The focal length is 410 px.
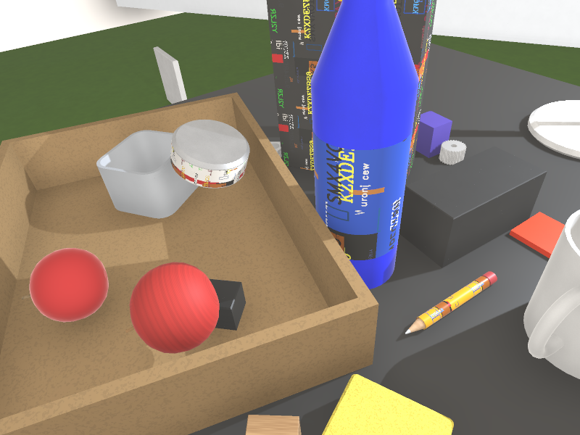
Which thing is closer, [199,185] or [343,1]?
[343,1]

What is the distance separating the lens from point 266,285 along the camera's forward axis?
1.294 ft

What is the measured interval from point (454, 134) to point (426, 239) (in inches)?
10.14

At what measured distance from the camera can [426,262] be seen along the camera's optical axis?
0.407 m

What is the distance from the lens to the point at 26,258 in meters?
0.448

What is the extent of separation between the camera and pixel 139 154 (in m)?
0.538

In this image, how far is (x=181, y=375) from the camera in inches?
9.94

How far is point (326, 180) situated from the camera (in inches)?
12.70

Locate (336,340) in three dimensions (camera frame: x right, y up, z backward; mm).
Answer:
(33, -86, -289)

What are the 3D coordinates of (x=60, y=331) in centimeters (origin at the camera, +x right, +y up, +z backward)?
(-20.5, -10.2, -37.0)

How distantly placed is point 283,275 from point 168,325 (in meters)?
0.146

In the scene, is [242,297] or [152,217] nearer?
[242,297]

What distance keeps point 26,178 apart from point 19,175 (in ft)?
0.062

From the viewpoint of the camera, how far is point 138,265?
427 mm

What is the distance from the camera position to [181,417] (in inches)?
11.00

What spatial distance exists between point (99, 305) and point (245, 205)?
0.638ft

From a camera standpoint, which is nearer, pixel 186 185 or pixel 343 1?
pixel 343 1
